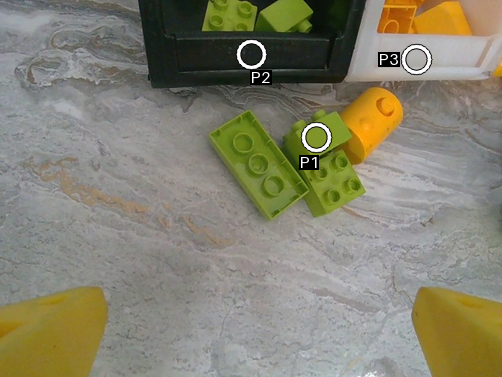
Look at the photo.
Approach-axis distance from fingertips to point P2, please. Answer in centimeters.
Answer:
12.2 cm
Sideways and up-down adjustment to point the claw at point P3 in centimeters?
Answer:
10.4 cm to the right and 6.2 cm up
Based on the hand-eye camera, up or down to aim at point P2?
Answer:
up
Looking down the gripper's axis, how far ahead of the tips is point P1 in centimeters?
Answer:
10.6 cm
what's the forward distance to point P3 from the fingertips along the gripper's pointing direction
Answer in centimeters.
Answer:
15.2 cm
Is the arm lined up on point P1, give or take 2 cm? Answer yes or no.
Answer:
no
